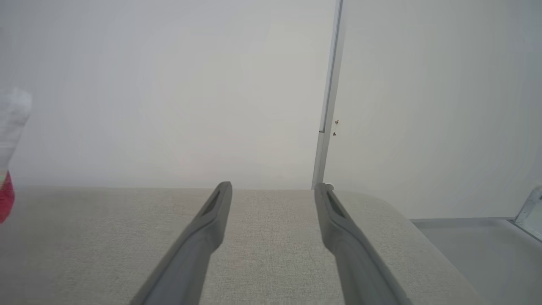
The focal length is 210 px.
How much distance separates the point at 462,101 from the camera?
0.671m

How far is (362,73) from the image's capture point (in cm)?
61.0

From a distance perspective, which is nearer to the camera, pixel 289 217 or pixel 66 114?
pixel 289 217

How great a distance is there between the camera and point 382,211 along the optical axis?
17.25 inches

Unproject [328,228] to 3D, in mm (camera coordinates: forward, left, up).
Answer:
(83, -23, -30)

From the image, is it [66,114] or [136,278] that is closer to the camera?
[136,278]

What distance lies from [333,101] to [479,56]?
0.482m

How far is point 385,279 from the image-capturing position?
0.059m

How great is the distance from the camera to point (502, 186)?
0.796 metres

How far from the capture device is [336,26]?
1.743 feet

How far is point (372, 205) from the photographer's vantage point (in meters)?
0.456

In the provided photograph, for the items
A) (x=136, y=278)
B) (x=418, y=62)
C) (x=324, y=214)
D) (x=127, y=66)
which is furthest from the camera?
(x=418, y=62)

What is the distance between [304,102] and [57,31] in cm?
60.4

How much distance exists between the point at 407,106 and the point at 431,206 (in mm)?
428

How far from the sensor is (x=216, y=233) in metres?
0.083

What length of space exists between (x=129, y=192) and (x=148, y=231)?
0.554ft

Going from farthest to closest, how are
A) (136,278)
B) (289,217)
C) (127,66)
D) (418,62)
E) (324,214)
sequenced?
1. (418,62)
2. (127,66)
3. (289,217)
4. (136,278)
5. (324,214)

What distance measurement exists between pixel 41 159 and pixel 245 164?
560 mm

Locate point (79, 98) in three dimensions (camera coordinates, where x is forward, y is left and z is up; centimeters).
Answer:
(50.9, 47.3, 13.4)

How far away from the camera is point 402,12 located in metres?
0.558

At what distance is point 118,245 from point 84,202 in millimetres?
177

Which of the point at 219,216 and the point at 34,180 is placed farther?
the point at 34,180

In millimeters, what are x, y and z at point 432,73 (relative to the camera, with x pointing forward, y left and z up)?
(630, -495, 241)
